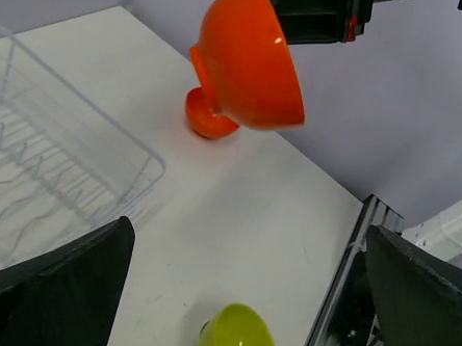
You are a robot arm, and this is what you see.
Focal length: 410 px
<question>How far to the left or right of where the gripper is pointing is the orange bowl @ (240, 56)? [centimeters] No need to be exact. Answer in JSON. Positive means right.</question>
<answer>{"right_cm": -1}</answer>
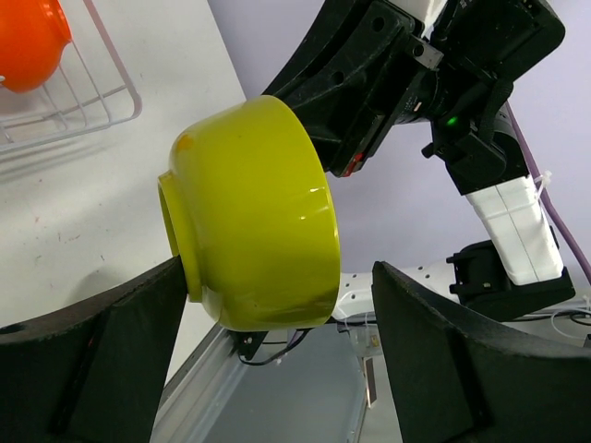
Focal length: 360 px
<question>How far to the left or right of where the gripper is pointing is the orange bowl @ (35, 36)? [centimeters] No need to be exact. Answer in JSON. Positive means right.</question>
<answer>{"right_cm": -20}</answer>
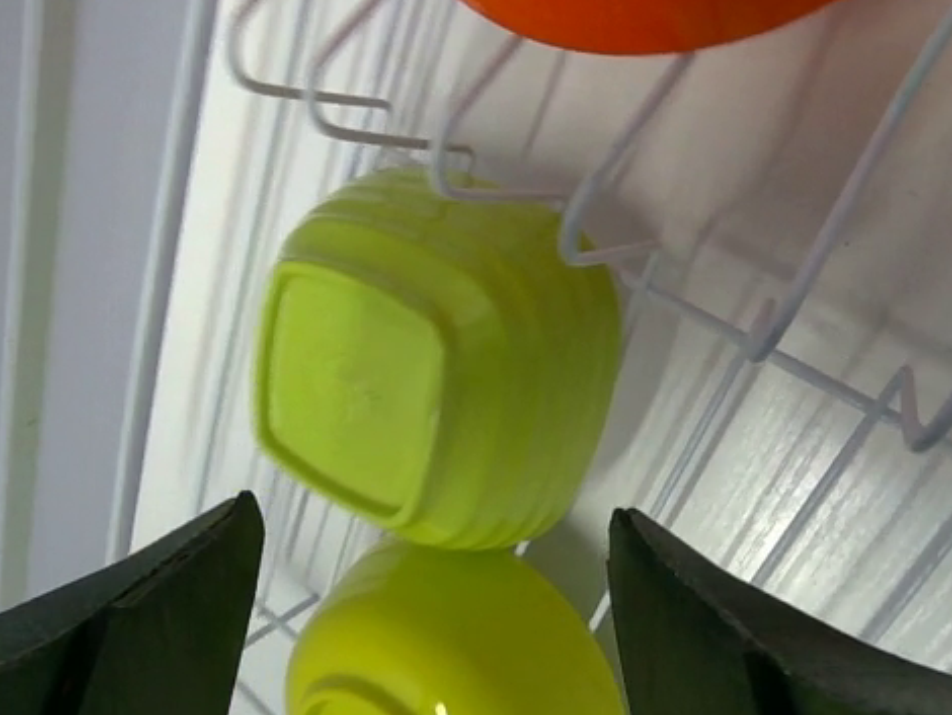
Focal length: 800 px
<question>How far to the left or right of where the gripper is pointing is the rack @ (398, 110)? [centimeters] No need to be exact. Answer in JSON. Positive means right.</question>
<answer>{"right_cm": -2}</answer>
